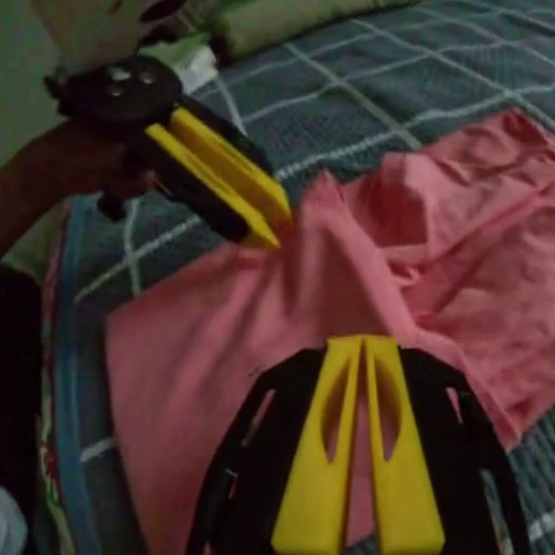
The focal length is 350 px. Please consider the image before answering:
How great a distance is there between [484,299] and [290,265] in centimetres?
14.9

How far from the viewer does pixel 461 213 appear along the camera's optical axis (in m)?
0.252

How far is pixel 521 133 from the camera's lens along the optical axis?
0.950 ft

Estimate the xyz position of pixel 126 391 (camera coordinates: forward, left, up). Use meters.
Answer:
(0.293, 0.140, -0.094)

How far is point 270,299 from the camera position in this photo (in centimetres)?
27.9

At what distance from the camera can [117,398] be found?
0.962 feet

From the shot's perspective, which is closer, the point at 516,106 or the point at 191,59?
the point at 516,106

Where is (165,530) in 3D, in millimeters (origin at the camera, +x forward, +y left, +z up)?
(209, 95, -176)

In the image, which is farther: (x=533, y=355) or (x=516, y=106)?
(x=516, y=106)

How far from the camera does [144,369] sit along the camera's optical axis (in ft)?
0.976

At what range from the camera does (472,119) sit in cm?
34.1

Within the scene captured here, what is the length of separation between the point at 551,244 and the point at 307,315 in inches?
7.51

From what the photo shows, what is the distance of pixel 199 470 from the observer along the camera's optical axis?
0.229m

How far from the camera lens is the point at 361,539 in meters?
0.161

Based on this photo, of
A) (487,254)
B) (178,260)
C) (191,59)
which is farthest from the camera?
(191,59)

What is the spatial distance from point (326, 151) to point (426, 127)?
4.55 inches

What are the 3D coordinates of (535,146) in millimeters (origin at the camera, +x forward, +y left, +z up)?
(272, -244, 146)

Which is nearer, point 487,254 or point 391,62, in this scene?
point 487,254

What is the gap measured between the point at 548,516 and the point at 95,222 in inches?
23.60

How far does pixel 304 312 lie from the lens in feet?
0.838

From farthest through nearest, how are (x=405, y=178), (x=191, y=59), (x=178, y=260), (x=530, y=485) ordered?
1. (x=191, y=59)
2. (x=178, y=260)
3. (x=405, y=178)
4. (x=530, y=485)

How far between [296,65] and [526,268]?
0.574 m

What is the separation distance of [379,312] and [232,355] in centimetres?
12.1
